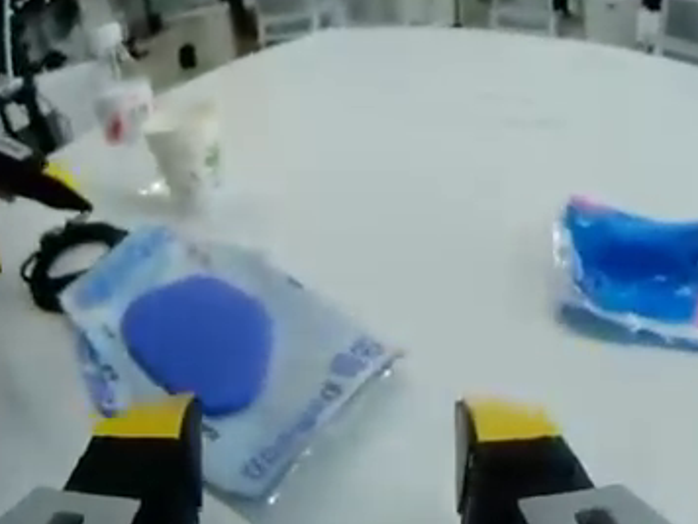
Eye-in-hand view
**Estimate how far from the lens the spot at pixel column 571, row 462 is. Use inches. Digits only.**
3

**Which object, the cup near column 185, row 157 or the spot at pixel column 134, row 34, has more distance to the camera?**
spot at pixel column 134, row 34

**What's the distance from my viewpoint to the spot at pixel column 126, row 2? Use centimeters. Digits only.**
382

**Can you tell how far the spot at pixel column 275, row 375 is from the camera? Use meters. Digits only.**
0.20

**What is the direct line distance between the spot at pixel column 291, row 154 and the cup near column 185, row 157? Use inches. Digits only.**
5

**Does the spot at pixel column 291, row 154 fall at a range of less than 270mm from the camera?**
no

